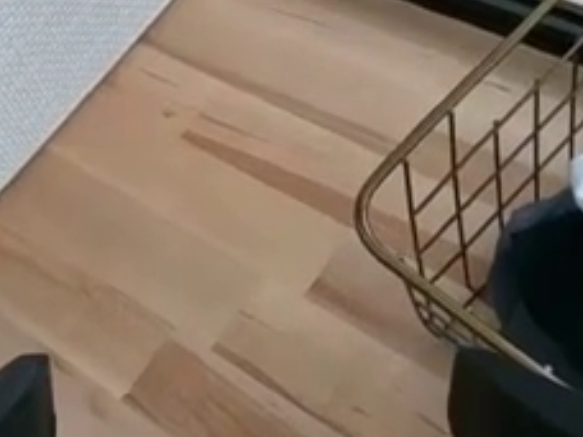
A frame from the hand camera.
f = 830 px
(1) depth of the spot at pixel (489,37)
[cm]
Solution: about 46.2 centimeters
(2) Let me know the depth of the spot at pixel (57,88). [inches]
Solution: about 17.6 inches
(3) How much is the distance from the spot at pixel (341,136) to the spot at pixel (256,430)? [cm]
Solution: about 16.1 centimeters
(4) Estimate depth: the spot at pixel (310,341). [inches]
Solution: about 15.4 inches
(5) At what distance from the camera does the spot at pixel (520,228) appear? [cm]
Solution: about 37.1 centimeters
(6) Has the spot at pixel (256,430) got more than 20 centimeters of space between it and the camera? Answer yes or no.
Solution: yes
